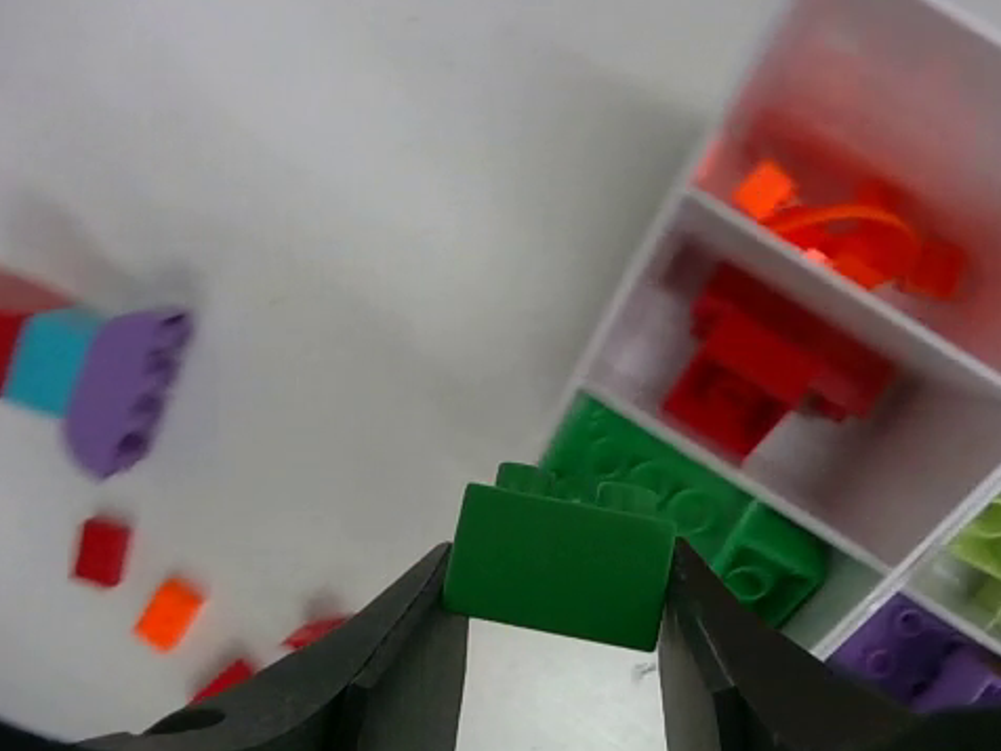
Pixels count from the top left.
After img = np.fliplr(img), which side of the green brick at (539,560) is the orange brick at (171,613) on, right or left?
Right.
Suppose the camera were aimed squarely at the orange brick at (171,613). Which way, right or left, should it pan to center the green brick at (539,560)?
Right.
